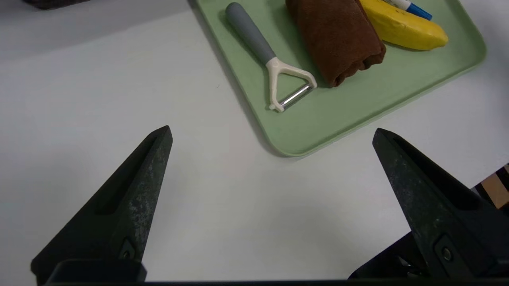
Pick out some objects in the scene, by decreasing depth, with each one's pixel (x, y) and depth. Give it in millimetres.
- yellow banana: [393, 24], 328 mm
- green tray: [325, 115], 317 mm
- gray-handled vegetable peeler: [236, 14], 303 mm
- rolled brown towel: [339, 35], 287 mm

